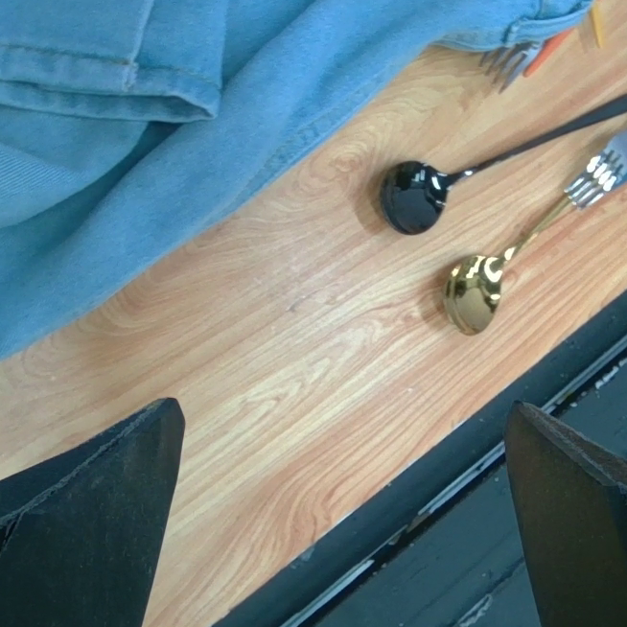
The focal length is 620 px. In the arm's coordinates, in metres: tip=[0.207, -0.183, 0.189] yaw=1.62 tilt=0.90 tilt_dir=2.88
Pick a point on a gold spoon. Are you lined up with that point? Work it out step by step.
Gold spoon: pixel (476, 278)
Where the gripper would land, going straight down: (215, 365)
Error right in the image: about 0.141 m
Error up in the image: about 0.048 m
Image right, in the arm's axes = (cos(yaw), sin(yaw)) = (cos(1.62), sin(1.62)) = (-0.049, 0.999)
Image up, in the arm's axes = (-sin(yaw), cos(yaw)) = (-0.999, -0.049)
Move = error right * image right + error up * image up = 0.141 * (-0.049, 0.999) + 0.048 * (-0.999, -0.049) = (-0.055, 0.139) m
Target = tip + move = (0.207, -0.183) + (-0.055, 0.139) = (0.152, -0.044) m
Length of the move = sqrt((-0.055)^2 + 0.139^2) = 0.149 m
Lined up (within 0.02 m)? 0.149 >= 0.02, so no
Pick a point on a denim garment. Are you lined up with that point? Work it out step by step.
Denim garment: pixel (50, 127)
Where the gripper would land, going straight down: (215, 365)
Error right in the image: about -0.075 m
Error up in the image: about 0.105 m
Image right, in the arm's axes = (cos(yaw), sin(yaw)) = (cos(1.62), sin(1.62)) = (-0.049, 0.999)
Image up, in the arm's axes = (-sin(yaw), cos(yaw)) = (-0.999, -0.049)
Move = error right * image right + error up * image up = -0.075 * (-0.049, 0.999) + 0.105 * (-0.999, -0.049) = (-0.101, -0.080) m
Target = tip + move = (0.207, -0.183) + (-0.101, -0.080) = (0.106, -0.263) m
Length of the move = sqrt((-0.101)^2 + (-0.080)^2) = 0.129 m
Lined up (within 0.02 m)? 0.129 >= 0.02, so no
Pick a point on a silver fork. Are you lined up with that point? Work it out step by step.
Silver fork: pixel (608, 165)
Where the gripper would land, going straight down: (215, 365)
Error right in the image: about 0.239 m
Error up in the image: about 0.122 m
Image right, in the arm's axes = (cos(yaw), sin(yaw)) = (cos(1.62), sin(1.62)) = (-0.049, 0.999)
Image up, in the arm's axes = (-sin(yaw), cos(yaw)) = (-0.999, -0.049)
Move = error right * image right + error up * image up = 0.239 * (-0.049, 0.999) + 0.122 * (-0.999, -0.049) = (-0.134, 0.233) m
Target = tip + move = (0.207, -0.183) + (-0.134, 0.233) = (0.073, 0.050) m
Length of the move = sqrt((-0.134)^2 + 0.233^2) = 0.269 m
Lined up (within 0.02 m)? 0.269 >= 0.02, so no
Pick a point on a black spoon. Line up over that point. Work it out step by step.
Black spoon: pixel (416, 184)
Where the gripper would land, going straight down: (215, 365)
Error right in the image: about 0.100 m
Error up in the image: about 0.096 m
Image right, in the arm's axes = (cos(yaw), sin(yaw)) = (cos(1.62), sin(1.62)) = (-0.049, 0.999)
Image up, in the arm's axes = (-sin(yaw), cos(yaw)) = (-0.999, -0.049)
Move = error right * image right + error up * image up = 0.100 * (-0.049, 0.999) + 0.096 * (-0.999, -0.049) = (-0.101, 0.095) m
Target = tip + move = (0.207, -0.183) + (-0.101, 0.095) = (0.106, -0.088) m
Length of the move = sqrt((-0.101)^2 + 0.095^2) = 0.139 m
Lined up already (within 0.02 m)? 0.139 >= 0.02, so no
